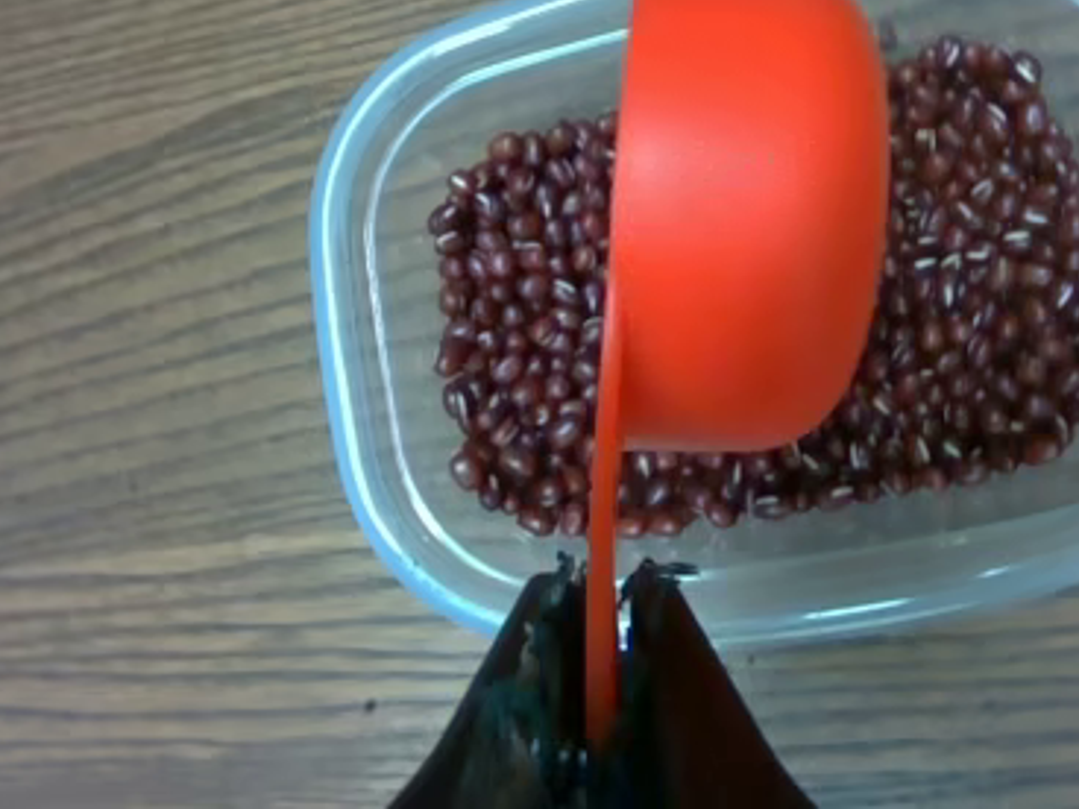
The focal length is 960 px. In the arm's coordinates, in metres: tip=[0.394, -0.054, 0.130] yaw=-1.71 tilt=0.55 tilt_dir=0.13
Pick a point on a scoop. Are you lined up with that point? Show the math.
Scoop: pixel (746, 233)
Where the gripper would land: (708, 498)
Gap right in the picture ≈ 0.012 m
Gap up in the picture ≈ 0.042 m
Picture right, in the arm's axes = (cos(yaw), sin(yaw)) = (cos(-1.71), sin(-1.71)) = (-0.139, -0.990)
Picture up, in the arm's axes = (-sin(yaw), cos(yaw)) = (0.990, -0.139)
Move = gap right × picture right + gap up × picture up = 0.012 × (-0.139, -0.990) + 0.042 × (0.990, -0.139) = (0.040, -0.018) m
Goal = tip + move = (0.394, -0.054) + (0.040, -0.018) = (0.434, -0.072) m
Length of the move = √(0.040² + (-0.018)²) = 0.044 m
Lined up (within 0.02 m)? 0.044 ≥ 0.02, so no
